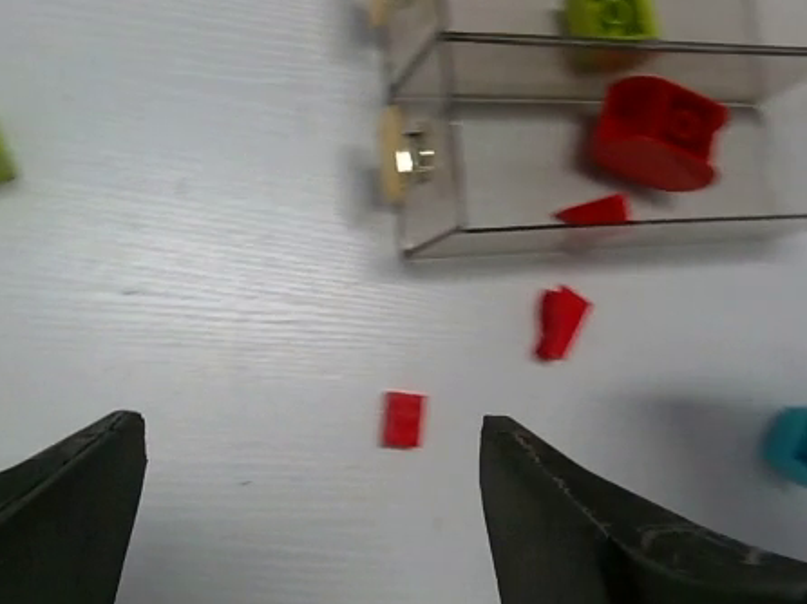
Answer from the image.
Input: how far left or right do the fingers have to go to be in line with the yellow-green brick at [610, 4]
Use centimetres. Answer in JSON. Positive means right.
Output: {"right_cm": 14.1}
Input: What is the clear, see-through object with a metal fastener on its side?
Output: It is a transparent box or drawer unit with compartments.
Input: Find: distance between gripper tips and the cyan brick at [804, 445]. Use centimetres. Answer in JSON.
Output: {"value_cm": 32.4}
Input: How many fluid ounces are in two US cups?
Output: 16 fluid ounces
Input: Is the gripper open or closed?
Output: Open
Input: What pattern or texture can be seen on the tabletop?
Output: Fine streaks like wood grain
Input: What lateral offset separates the red brick at [655, 131] from the gripper's fingertips? Use centimetres. Answer in JSON. Count right as positive.
Output: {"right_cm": 15.2}
